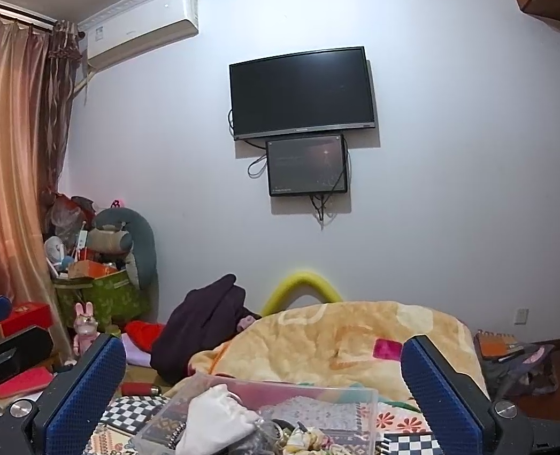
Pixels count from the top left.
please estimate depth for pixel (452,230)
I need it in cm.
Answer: 154 cm.
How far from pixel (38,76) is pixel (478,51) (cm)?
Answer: 273 cm.
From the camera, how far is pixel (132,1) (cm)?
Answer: 180 cm.
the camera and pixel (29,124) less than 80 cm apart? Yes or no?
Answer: No.
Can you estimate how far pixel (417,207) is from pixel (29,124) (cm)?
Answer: 238 cm.
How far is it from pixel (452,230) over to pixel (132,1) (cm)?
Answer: 254 cm.
